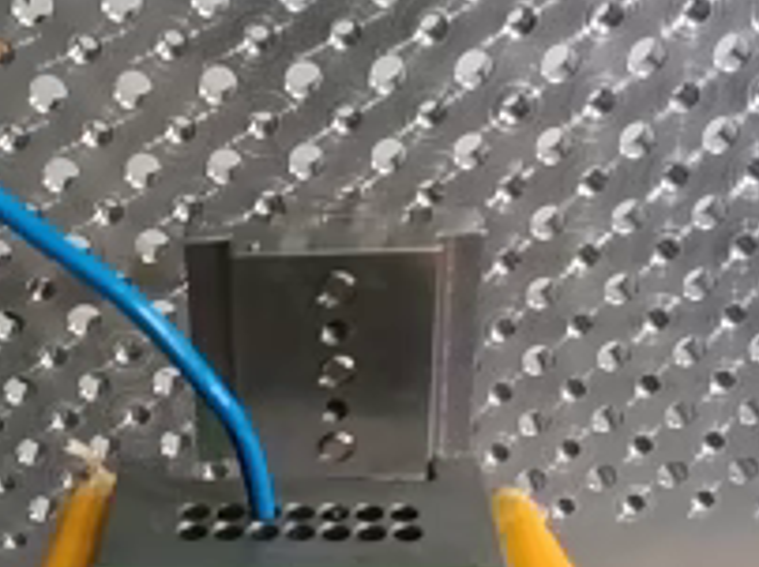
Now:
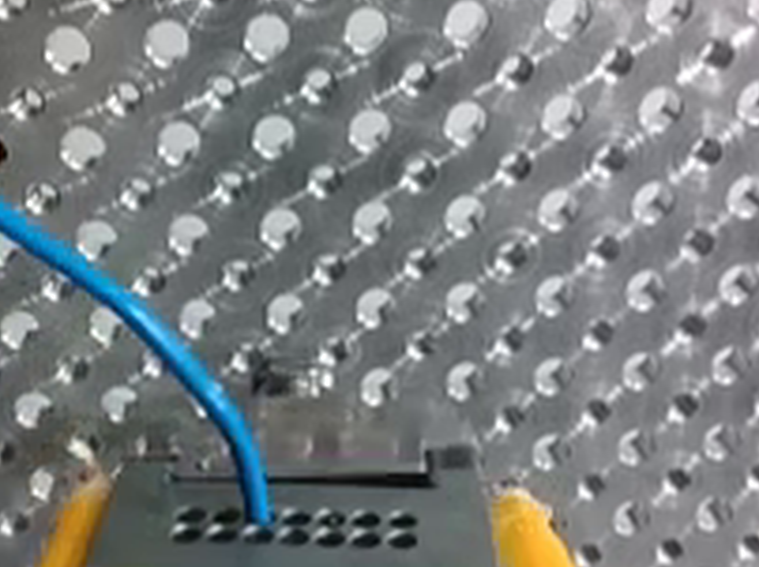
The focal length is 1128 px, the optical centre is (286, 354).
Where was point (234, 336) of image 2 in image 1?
[258, 182]
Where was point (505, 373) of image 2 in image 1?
[504, 219]
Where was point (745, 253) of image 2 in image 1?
[728, 106]
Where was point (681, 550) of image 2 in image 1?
[659, 384]
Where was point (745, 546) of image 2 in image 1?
[717, 381]
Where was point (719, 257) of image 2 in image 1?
[706, 107]
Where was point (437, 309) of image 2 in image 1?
[445, 158]
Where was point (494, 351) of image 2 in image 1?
[495, 198]
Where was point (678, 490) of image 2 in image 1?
[658, 328]
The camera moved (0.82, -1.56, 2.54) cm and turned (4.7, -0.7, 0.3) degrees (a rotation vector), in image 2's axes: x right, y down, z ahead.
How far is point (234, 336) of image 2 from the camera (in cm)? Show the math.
Same point in image 1: (258, 182)
Lens distortion: small
Without the rotation = (258, 182) rotated by (-4.7, 0.7, -0.3) degrees = (271, 276)
Parallax in y = 276 − 336 = -60 px
Pixels from centre = 276 − 354 = -78 px
Depth = (focal length × move down − pixels from centre × move ahead) ÷ parallax = (1128 × (-1.56) − (-78) × 2.54) ÷ (-60) = (-1759.68 − (-198.12)) ÷ (-60) = -1561.56 ÷ (-60) = 26.0 cm
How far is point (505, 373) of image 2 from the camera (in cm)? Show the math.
Same point in image 1: (504, 219)
Lens distortion: small
Without the rotation = (504, 219) rotated by (-4.7, 0.7, -0.3) degrees = (516, 311)
Parallax in y = 311 − 373 = -62 px
Pixels from centre = 311 − 354 = -43 px
Depth = (focal length × move down − pixels from centre × move ahead) ÷ parallax = (1128 × (-1.56) − (-43) × 2.54) ÷ (-62) = (-1759.68 − (-109.22)) ÷ (-62) = -1650.46 ÷ (-62) = 26.6 cm
